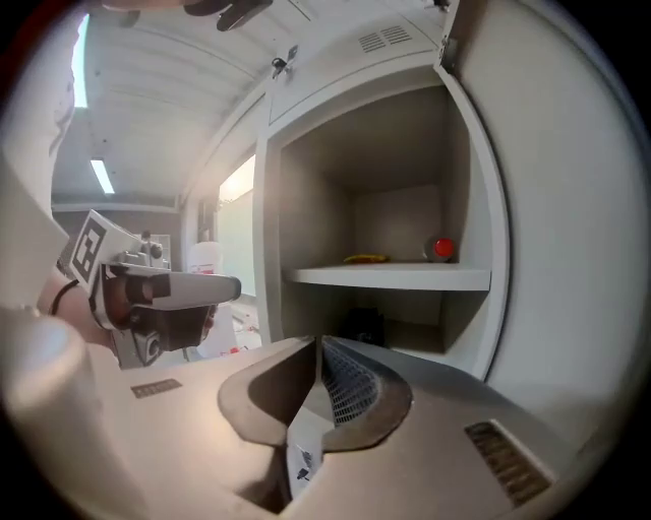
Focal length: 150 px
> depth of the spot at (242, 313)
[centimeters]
The camera is 159.7 cm from the spot at (242, 313).
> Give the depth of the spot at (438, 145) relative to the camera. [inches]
It's roughly 8.5 in from the lens.
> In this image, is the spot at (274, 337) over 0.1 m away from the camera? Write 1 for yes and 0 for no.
1
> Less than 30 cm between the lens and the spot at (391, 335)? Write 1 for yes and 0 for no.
0
